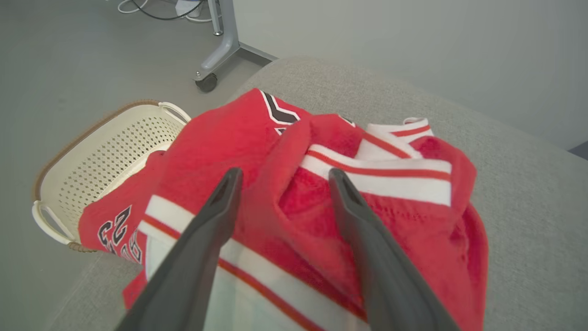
Judging from the image, how far is the surface at (481, 25) from the surface at (420, 76) (cm)? Round it. 15 cm
Estimate depth: the surface at (518, 185). (in cm) Round it. 21 cm
Which is closer: the surface at (342, 73), the surface at (528, 274)? The surface at (528, 274)
does the surface at (345, 12) exceed 90 cm in distance from the camera No
If you stretched a string from the surface at (528, 274) straight to the surface at (518, 185), how long would it be (cm)? Round it. 8 cm
distance from camera to the surface at (472, 97) (cm)? Round it. 50 cm
Does the gap between the lens and the surface at (420, 76) exceed 30 cm? Yes
Depth to the surface at (481, 25), please. (in cm) Round it. 39 cm
